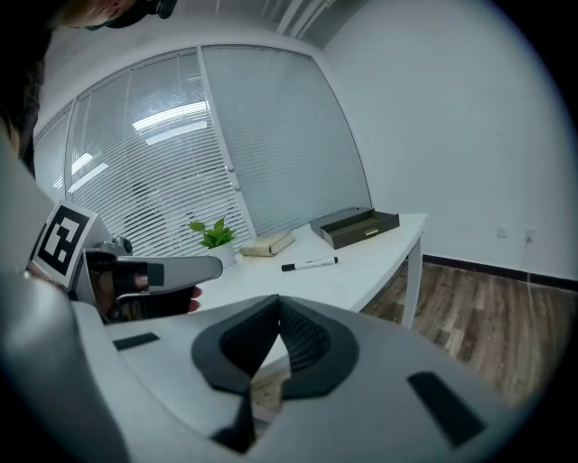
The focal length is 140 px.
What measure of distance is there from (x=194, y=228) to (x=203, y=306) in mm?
295

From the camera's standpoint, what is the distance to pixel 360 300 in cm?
18.1

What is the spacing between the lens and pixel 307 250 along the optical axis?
447 mm

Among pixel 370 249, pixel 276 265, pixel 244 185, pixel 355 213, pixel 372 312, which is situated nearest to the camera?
pixel 370 249

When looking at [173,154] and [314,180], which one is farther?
[314,180]

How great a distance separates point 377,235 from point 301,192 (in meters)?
0.566

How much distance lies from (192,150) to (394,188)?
1460mm

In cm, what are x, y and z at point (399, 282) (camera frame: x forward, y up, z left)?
(93.9, -46.2, -99.5)

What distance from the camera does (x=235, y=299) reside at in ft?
0.945

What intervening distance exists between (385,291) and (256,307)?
1286 mm

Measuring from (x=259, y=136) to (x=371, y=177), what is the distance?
3.278 ft

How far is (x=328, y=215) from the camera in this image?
0.625 m

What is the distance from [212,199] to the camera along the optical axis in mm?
631

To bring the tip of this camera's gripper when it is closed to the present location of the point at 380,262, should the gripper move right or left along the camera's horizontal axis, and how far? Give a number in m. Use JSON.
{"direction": "right", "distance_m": 0.201}

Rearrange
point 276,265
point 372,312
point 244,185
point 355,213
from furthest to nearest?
point 372,312
point 244,185
point 355,213
point 276,265

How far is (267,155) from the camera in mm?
736

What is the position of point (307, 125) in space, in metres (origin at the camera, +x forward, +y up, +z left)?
(0.835, 0.752, -0.159)

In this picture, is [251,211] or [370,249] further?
[251,211]

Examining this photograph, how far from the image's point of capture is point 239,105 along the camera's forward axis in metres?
0.644

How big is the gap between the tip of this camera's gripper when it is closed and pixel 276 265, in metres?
0.306

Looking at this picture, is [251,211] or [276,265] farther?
[251,211]

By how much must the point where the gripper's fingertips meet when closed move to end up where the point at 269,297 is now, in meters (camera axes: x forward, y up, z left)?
(0.003, -0.005, 0.007)

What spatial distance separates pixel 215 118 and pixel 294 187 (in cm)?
61.7

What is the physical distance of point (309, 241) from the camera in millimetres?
517

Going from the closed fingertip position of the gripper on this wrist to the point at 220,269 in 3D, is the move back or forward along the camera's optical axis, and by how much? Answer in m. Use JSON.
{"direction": "forward", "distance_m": 0.026}

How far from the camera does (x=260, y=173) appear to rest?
2.383ft

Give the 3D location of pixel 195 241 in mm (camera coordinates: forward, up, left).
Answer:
(602, -61, 445)
